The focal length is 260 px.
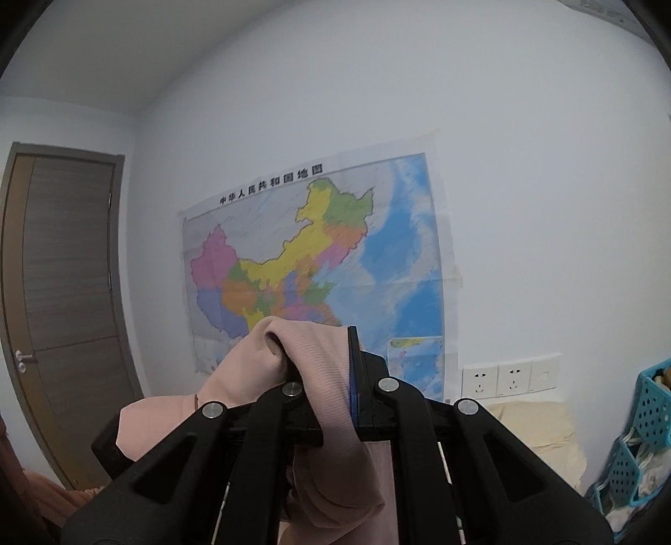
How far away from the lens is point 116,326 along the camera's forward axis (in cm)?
117.8

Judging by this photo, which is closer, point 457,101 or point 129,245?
point 457,101

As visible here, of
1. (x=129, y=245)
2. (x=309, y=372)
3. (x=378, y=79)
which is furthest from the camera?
(x=129, y=245)

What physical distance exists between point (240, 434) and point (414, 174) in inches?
23.43

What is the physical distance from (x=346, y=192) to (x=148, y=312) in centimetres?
122.9

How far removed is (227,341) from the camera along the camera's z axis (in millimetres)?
842

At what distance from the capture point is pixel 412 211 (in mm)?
553

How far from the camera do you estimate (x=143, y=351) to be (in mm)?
1222

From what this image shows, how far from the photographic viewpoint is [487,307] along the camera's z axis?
0.489m

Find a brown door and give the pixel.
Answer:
(67, 268)

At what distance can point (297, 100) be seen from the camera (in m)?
0.678

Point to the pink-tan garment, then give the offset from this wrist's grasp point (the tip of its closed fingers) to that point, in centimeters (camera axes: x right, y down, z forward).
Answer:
(323, 403), offset (-0.5, 0.5, -5.3)

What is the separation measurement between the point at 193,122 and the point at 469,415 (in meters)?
1.336

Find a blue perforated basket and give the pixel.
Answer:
[646,432]

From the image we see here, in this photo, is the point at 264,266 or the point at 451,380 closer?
the point at 451,380

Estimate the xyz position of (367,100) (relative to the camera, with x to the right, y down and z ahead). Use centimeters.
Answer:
(8.7, -47.3, 58.7)

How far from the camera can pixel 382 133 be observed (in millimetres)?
575

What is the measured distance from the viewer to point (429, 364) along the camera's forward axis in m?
0.546

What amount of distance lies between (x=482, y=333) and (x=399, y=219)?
320mm

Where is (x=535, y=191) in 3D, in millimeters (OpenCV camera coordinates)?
(448, -185, 430)
